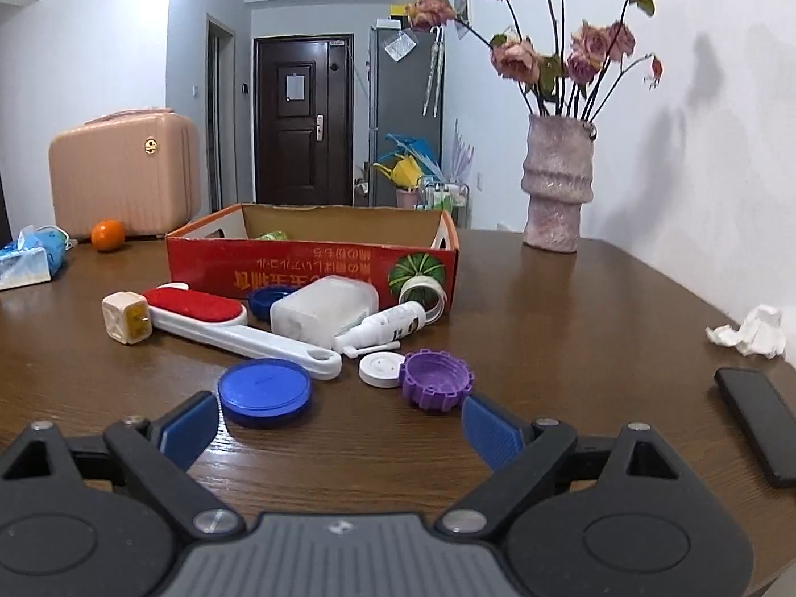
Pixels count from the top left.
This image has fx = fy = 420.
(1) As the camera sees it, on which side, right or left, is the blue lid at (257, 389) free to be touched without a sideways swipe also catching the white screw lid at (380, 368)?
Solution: left
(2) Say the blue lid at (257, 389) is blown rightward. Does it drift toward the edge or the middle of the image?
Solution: the middle
